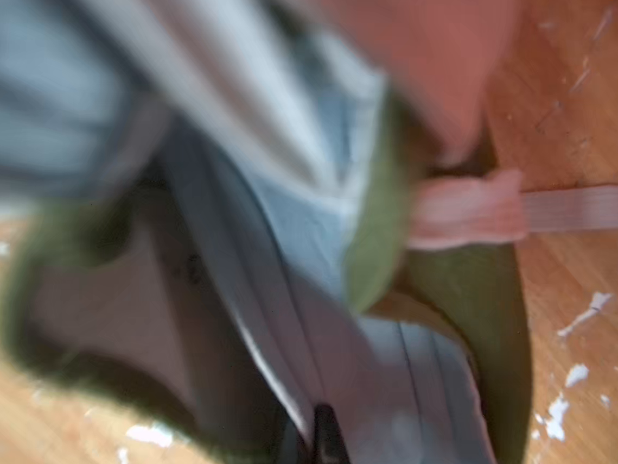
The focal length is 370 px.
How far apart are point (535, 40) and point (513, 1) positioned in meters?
0.01

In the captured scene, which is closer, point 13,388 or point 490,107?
point 490,107

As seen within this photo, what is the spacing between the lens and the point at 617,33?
10.3cm

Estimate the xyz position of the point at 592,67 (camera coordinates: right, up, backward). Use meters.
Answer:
(0.084, 0.045, -0.106)

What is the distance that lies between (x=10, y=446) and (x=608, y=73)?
0.28 m

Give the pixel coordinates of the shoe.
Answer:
(506,352)

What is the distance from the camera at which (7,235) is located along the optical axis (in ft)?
0.46

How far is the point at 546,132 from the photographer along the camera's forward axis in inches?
4.42

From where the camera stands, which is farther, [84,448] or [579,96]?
[84,448]

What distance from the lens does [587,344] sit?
5.25 inches

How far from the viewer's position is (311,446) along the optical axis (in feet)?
0.29

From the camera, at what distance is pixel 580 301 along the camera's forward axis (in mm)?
128

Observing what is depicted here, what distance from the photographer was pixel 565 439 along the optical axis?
147 mm

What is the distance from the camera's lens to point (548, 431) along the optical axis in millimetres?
146

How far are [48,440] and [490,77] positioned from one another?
230 mm

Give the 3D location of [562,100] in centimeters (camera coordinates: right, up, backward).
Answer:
(7.7, 3.7, -10.9)

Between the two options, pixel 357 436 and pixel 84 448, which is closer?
pixel 357 436

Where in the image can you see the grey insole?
(410, 409)

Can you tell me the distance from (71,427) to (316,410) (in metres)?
0.14
